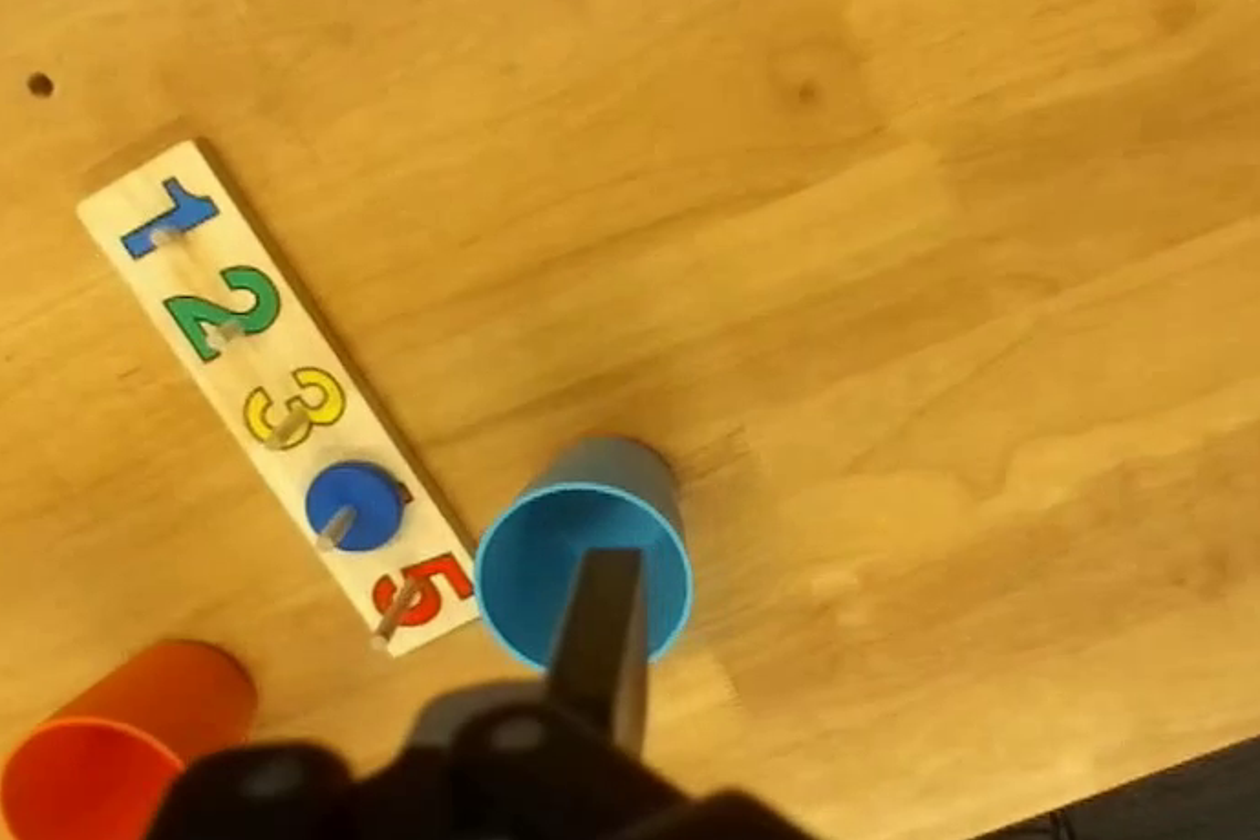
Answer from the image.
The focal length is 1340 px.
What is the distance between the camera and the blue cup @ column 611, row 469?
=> 499 mm
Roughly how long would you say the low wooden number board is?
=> 216 mm
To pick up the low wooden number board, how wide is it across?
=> 55 mm
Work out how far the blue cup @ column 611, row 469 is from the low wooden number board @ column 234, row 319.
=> 161 mm
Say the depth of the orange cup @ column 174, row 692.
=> 532 mm
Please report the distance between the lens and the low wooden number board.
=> 521 mm
